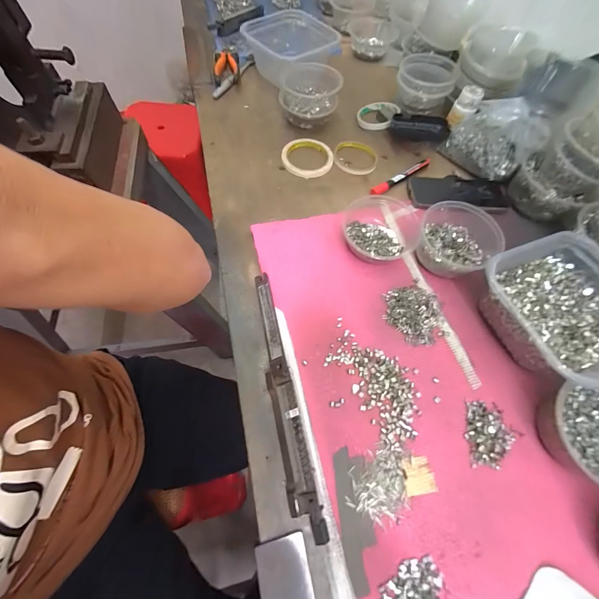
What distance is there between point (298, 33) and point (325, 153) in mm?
344

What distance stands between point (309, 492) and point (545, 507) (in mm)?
255

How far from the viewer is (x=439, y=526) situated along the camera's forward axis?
0.965 feet

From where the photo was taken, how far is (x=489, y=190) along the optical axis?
0.53 m

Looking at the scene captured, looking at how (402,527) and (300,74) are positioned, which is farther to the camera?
(300,74)

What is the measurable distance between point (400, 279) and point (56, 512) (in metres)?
0.51

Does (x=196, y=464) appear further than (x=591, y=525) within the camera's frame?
Yes

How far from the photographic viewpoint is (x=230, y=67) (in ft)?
2.10

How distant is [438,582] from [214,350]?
2.904 ft

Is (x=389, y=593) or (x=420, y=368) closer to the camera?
(x=389, y=593)

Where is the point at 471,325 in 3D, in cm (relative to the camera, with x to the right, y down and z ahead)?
(24.3, 3.8, 40.0)

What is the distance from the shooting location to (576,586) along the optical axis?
267 millimetres

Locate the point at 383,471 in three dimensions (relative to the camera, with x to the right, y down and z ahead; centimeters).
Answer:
(9.3, 19.1, 31.3)

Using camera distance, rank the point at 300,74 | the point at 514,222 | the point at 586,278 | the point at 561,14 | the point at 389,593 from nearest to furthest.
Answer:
the point at 389,593 → the point at 586,278 → the point at 514,222 → the point at 300,74 → the point at 561,14

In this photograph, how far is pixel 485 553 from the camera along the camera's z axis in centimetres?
28.5

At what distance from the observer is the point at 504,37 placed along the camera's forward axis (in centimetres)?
53.2

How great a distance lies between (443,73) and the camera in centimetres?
58.3

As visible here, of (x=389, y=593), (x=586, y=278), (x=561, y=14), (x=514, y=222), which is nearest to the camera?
(x=389, y=593)

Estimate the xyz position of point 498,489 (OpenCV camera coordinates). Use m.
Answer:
(0.219, 0.208, 0.310)

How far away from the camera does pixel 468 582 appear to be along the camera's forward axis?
27.5 cm

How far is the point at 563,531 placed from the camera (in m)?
0.29

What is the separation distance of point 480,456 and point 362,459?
136mm

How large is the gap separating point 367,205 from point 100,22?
1.70 m
